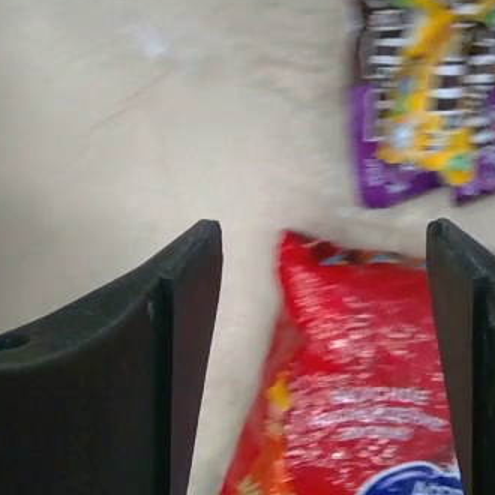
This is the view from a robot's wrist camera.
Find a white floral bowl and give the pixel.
not in view
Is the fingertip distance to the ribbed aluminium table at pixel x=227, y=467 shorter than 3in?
not in frame
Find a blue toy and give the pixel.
blue toy not visible
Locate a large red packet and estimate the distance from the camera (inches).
x=363, y=401, 11.6in
